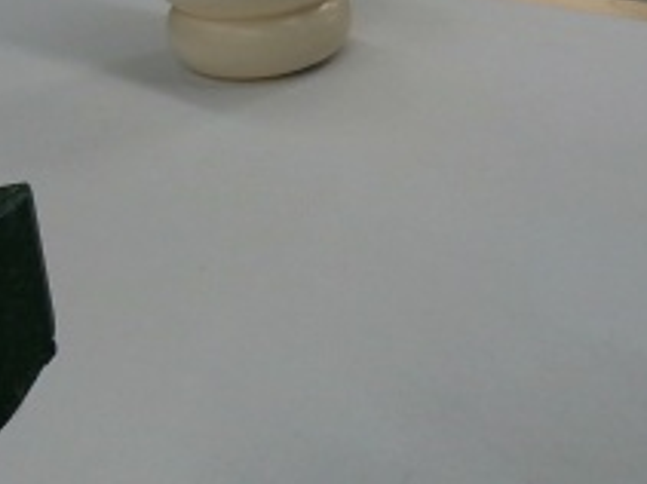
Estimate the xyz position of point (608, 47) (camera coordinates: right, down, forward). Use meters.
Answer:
(0.155, -0.106, 0.355)

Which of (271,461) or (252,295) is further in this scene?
(252,295)

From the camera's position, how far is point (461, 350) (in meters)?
0.188

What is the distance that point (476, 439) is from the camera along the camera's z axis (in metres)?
0.164

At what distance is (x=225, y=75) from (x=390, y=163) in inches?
4.78

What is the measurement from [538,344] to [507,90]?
0.563 ft

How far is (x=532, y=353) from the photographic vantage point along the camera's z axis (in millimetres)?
185

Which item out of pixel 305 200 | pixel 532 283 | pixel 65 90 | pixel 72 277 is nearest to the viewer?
pixel 532 283

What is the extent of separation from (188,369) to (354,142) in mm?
137

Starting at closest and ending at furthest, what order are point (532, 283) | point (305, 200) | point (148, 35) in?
point (532, 283), point (305, 200), point (148, 35)

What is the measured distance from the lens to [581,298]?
20.1 cm

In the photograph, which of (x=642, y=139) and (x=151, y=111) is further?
(x=151, y=111)

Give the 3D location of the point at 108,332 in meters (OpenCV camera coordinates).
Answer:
(-0.065, 0.027, 0.205)

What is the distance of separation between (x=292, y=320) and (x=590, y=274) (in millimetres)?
95

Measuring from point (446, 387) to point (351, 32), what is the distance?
28.2 cm

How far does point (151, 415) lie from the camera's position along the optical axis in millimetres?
178

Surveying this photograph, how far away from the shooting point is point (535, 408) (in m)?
0.170

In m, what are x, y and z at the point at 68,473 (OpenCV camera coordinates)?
(-0.062, 0.057, 0.166)

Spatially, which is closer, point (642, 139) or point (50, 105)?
point (642, 139)

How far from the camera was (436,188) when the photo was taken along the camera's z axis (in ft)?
0.841

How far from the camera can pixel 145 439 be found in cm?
17.2

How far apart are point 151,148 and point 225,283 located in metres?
0.107

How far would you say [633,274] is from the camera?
20.8 centimetres
